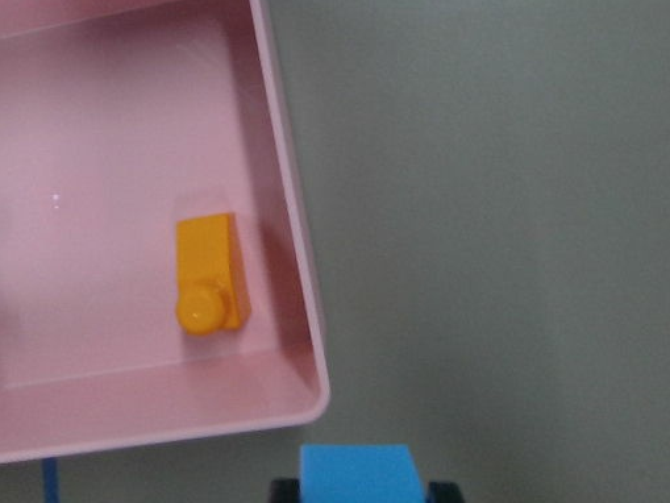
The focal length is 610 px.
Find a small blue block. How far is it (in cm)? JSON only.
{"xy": [337, 473], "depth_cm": 16.0}
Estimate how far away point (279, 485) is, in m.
0.156
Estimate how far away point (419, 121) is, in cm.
36.4
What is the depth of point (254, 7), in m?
0.270
